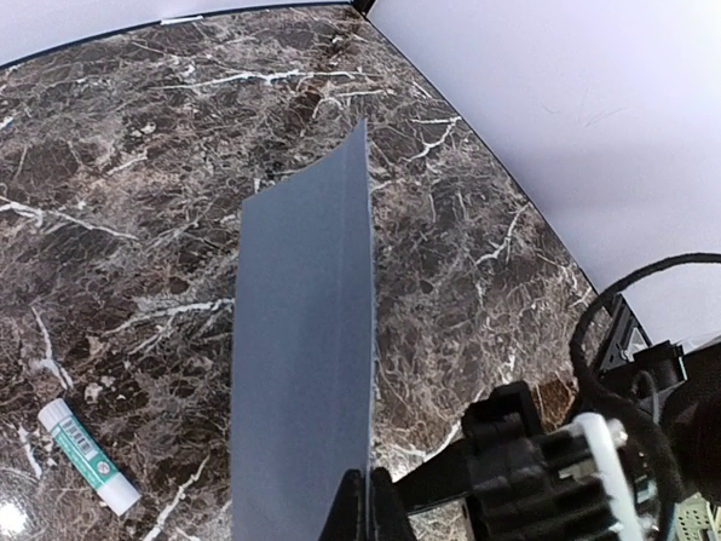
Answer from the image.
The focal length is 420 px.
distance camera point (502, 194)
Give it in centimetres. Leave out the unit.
58.0
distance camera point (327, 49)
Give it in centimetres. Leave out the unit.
54.9
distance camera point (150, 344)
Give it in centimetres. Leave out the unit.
28.9
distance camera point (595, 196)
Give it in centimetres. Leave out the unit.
59.0
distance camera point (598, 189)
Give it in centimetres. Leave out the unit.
58.3
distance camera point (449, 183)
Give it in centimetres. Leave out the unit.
53.0
